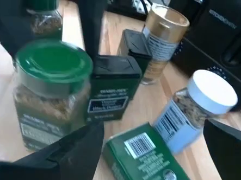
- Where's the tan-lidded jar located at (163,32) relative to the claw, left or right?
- Right
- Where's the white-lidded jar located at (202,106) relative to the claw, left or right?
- Right
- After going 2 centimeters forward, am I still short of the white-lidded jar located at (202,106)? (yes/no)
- Yes
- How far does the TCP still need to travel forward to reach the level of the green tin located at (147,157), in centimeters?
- 4.3 centimeters
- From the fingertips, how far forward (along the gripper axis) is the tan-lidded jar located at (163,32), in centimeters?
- 15.1 centimeters
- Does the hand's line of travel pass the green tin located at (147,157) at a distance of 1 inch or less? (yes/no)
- No
